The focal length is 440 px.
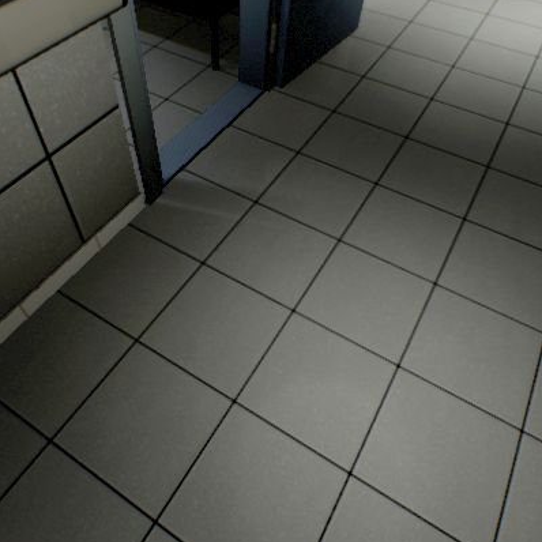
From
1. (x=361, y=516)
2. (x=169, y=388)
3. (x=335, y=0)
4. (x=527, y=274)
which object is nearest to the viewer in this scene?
(x=361, y=516)

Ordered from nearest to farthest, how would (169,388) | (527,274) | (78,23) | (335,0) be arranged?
(78,23)
(169,388)
(527,274)
(335,0)

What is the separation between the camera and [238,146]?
267 centimetres

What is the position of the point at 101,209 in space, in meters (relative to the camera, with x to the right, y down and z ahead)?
(-0.81, -0.29, 2.02)

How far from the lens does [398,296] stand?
6.87ft

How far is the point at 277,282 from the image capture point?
6.84ft

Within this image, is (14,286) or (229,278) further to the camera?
(229,278)

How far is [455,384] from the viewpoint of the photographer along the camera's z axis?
1852 millimetres

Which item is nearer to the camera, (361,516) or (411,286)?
(361,516)

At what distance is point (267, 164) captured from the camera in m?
2.59

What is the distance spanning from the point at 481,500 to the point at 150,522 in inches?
45.9

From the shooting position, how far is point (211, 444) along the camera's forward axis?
1.62 metres

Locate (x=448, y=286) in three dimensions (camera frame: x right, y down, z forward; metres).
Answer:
(0.84, 0.08, 2.15)

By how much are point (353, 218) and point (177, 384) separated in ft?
4.16

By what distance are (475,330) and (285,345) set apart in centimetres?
86

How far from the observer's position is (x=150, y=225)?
88.1 inches

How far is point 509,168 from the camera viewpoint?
107 inches

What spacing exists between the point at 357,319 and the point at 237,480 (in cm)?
86

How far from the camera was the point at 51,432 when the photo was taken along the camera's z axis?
1.59 meters

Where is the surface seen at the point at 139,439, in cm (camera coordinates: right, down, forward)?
(-50, 64, 161)

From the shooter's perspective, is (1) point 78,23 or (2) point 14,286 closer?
(1) point 78,23

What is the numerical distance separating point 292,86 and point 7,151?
2137 mm

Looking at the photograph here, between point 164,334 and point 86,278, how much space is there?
0.50 meters
